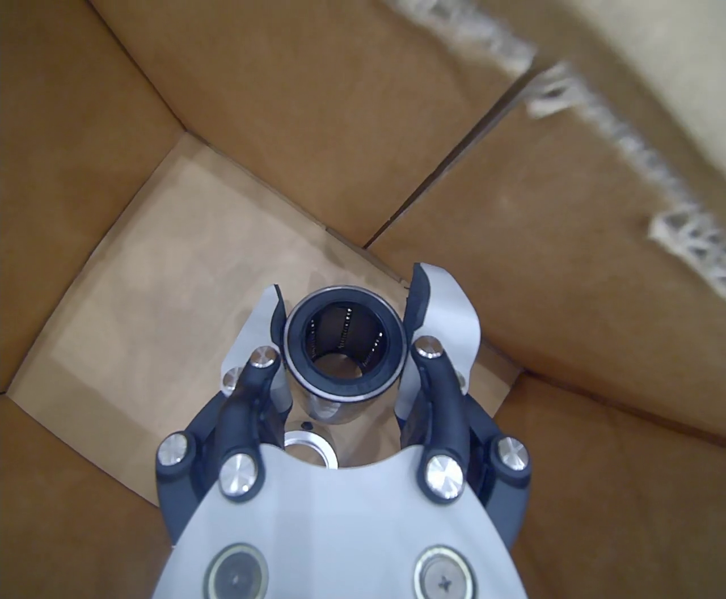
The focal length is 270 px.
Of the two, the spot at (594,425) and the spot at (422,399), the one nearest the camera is the spot at (422,399).
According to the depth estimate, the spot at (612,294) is 6.4 cm from the camera.
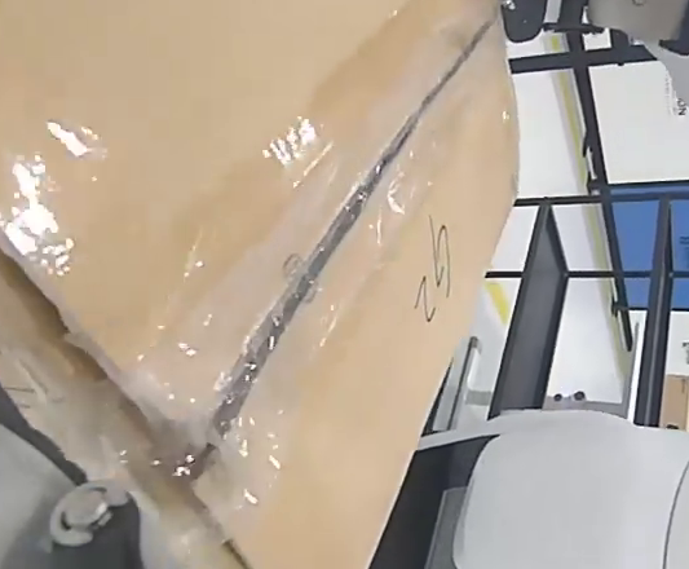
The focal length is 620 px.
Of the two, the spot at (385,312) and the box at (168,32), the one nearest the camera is the box at (168,32).
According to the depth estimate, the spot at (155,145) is 13.6 cm from the camera.
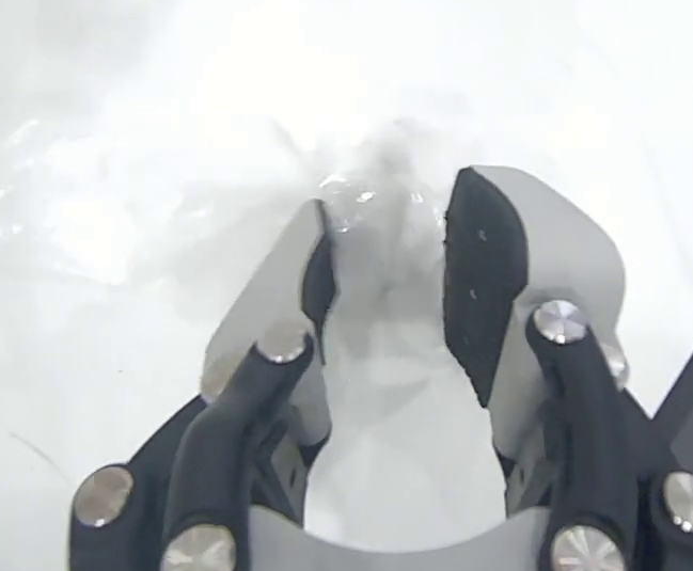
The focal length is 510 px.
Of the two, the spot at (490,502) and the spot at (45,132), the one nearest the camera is the spot at (45,132).
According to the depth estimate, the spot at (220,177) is 12.8 cm from the camera.
